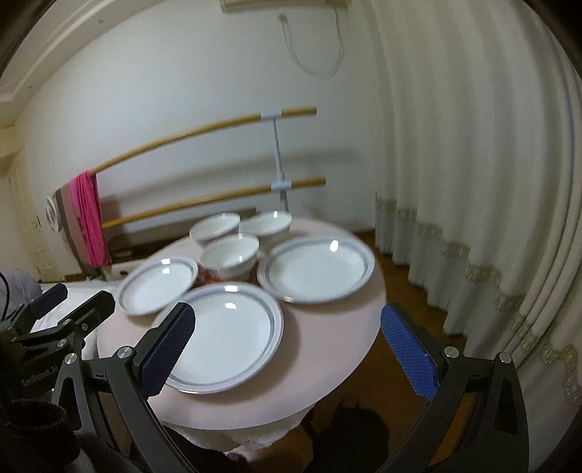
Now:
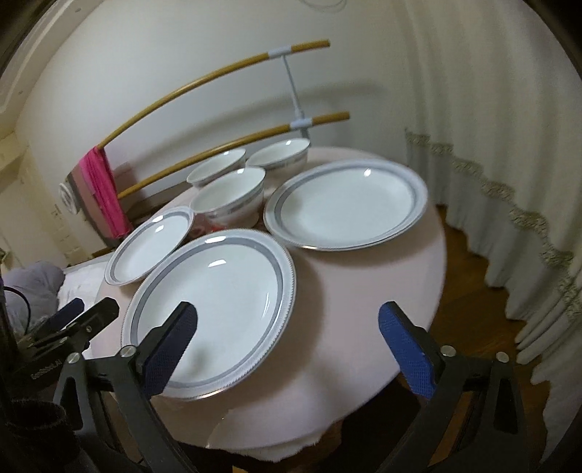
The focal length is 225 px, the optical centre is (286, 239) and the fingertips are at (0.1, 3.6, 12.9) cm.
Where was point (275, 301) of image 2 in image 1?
[268, 335]
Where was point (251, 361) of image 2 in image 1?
[248, 373]
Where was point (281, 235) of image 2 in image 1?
[270, 290]
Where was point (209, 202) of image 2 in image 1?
[214, 259]
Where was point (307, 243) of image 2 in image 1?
[288, 296]
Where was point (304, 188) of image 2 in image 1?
[287, 255]
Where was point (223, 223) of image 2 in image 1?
[222, 276]
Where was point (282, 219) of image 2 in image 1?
[269, 278]
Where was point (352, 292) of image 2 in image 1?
[318, 330]
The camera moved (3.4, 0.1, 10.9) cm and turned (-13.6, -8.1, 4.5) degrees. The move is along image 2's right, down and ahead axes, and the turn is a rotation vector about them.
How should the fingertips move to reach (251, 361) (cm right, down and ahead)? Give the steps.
Same point in image 1: (248, 373)
Lens distortion: too large to triangulate
Depth by eye ≈ 14.3 cm
Right of the camera ≈ -2.5 cm
Down from the camera ≈ 8.8 cm
Offset = (right, down, depth) − fingertips = (-2.5, 8.8, 14.3) − (0.1, 3.6, 12.9) = (-2.6, 5.2, 1.4) cm
Between the fingers? no
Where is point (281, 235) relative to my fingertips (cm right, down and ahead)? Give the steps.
Same point in image 1: (270, 290)
Lens distortion: small
Without the rotation = (270, 290) rotated by (13.6, 8.1, -4.5) degrees = (304, 236)
Disparity in x = 304 − 281 = 23 px
Pixels from centre = 304 − 286 = 18 px
Depth = (focal length × move right − pixels from centre × move ahead) ÷ disparity = (225 × 3.4 − 18 × 10.9) ÷ 23 = (765 − 196.2) ÷ 23 = 568.8 ÷ 23 = 24.7 cm
Right of the camera = (x − centre x) × depth ÷ focal length = (281 − 286) × 24.7 ÷ 225 = -0.5 cm
Down from the camera = (y − centre y) × depth ÷ focal length = (235 − 239) × 24.7 ÷ 225 = -0.4 cm
Offset = (right, down, depth) − fingertips = (-0.5, -0.4, 24.7) − (0.1, 3.6, 12.9) = (-0.6, -4.0, 11.8) cm
Between the fingers? no
